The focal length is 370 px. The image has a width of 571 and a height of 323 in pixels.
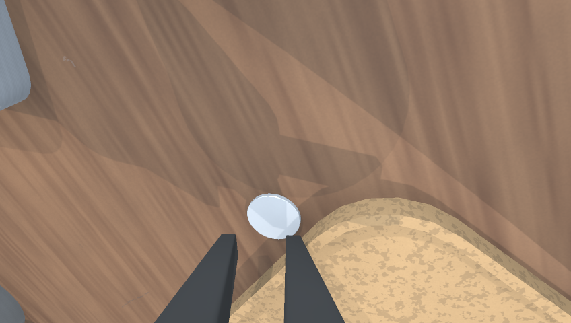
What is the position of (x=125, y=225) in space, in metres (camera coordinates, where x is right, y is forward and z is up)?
(-0.077, 0.179, -0.031)

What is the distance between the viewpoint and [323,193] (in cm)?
14.3

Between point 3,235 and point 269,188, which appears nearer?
point 269,188

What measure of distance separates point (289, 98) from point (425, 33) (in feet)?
0.152

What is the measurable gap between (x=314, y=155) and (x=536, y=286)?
0.309ft

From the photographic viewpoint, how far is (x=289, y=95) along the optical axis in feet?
0.413

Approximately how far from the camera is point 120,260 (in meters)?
0.194

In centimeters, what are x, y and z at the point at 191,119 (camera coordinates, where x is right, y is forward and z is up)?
(-3.5, 13.9, 1.6)

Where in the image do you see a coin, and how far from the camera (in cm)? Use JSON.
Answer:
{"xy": [273, 216], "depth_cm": 15.2}

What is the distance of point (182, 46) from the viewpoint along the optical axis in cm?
12.5

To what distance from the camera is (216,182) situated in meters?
0.153

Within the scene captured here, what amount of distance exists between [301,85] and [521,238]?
0.319ft

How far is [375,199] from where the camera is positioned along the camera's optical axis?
0.455ft

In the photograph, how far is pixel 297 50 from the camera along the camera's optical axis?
117mm

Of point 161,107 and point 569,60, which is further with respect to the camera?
point 161,107

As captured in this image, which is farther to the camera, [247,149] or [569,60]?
[247,149]

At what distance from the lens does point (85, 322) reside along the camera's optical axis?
235mm

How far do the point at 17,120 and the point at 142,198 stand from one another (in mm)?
62
